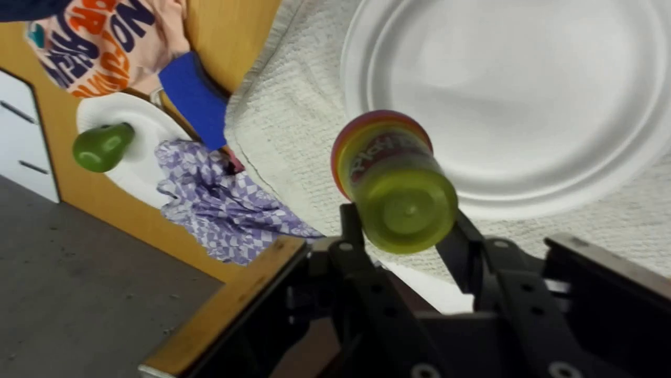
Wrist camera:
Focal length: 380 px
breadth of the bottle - 34mm
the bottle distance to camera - 135mm
